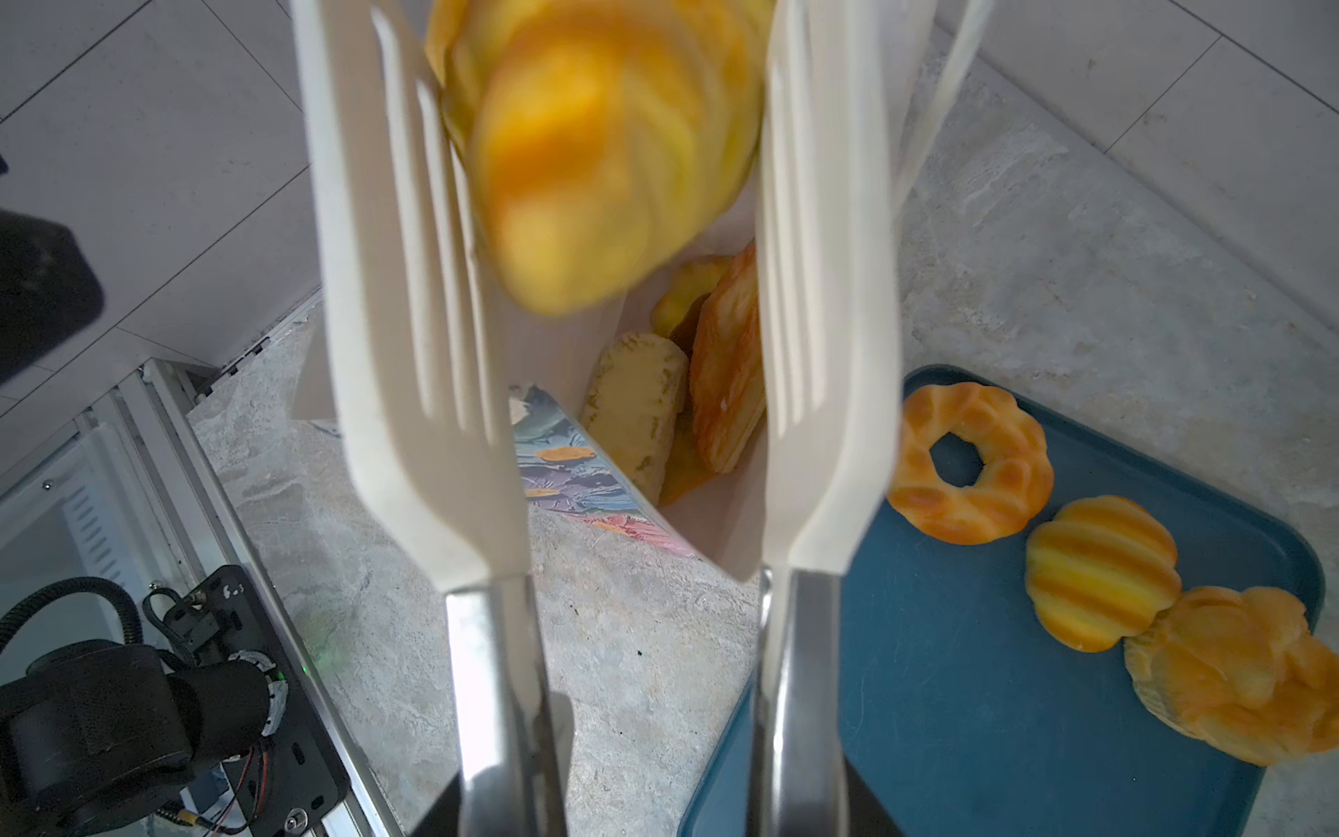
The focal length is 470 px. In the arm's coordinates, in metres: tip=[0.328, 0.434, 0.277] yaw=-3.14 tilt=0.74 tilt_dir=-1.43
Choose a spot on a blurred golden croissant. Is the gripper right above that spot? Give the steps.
Blurred golden croissant: pixel (601, 167)
Where the gripper would land: (684, 622)
Offset right in the picture ≈ -0.001 m
Offset up in the picture ≈ 0.085 m
Picture right, in the arm's axes = (cos(yaw), sin(yaw)) = (cos(-3.14), sin(-3.14)) = (-1.000, -0.002)
Picture up, in the arm's axes = (-sin(yaw), cos(yaw)) = (0.002, -1.000)
Move = offset right × picture right + offset up × picture up = -0.001 × (-1.000, -0.002) + 0.085 × (0.002, -1.000) = (0.001, -0.085) m
Goal = tip + move = (0.328, 0.434) + (0.001, -0.085) = (0.329, 0.349) m
Length of the move = √(0.001² + (-0.085)²) = 0.085 m
Lined up (within 0.02 m)? 0.085 ≥ 0.02, so no
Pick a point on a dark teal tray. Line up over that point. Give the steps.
Dark teal tray: pixel (943, 688)
Where the gripper would land: (684, 622)
Offset right in the picture ≈ 0.168 m
Offset up in the picture ≈ -0.038 m
Picture right, in the arm's axes = (cos(yaw), sin(yaw)) = (cos(-3.14), sin(-3.14)) = (-1.000, -0.002)
Picture up, in the arm's axes = (-sin(yaw), cos(yaw)) = (0.002, -1.000)
Move = offset right × picture right + offset up × picture up = 0.168 × (-1.000, -0.002) + (-0.038) × (0.002, -1.000) = (-0.168, 0.038) m
Goal = tip + move = (0.328, 0.434) + (-0.168, 0.038) = (0.160, 0.472) m
Length of the move = √((-0.168)² + 0.038²) = 0.172 m
Lined up before the move (within 0.02 m)? 0.172 ≥ 0.02, so no
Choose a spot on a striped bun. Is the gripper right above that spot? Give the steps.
Striped bun: pixel (1101, 573)
Where the gripper would land: (684, 622)
Offset right in the picture ≈ 0.242 m
Offset up in the picture ≈ 0.029 m
Picture right, in the arm's axes = (cos(yaw), sin(yaw)) = (cos(-3.14), sin(-3.14)) = (-1.000, -0.002)
Picture up, in the arm's axes = (-sin(yaw), cos(yaw)) = (0.002, -1.000)
Move = offset right × picture right + offset up × picture up = 0.242 × (-1.000, -0.002) + 0.029 × (0.002, -1.000) = (-0.242, -0.029) m
Goal = tip + move = (0.328, 0.434) + (-0.242, -0.029) = (0.086, 0.405) m
Length of the move = √((-0.242)² + (-0.029)²) = 0.244 m
Lined up (within 0.02 m)? 0.244 ≥ 0.02, so no
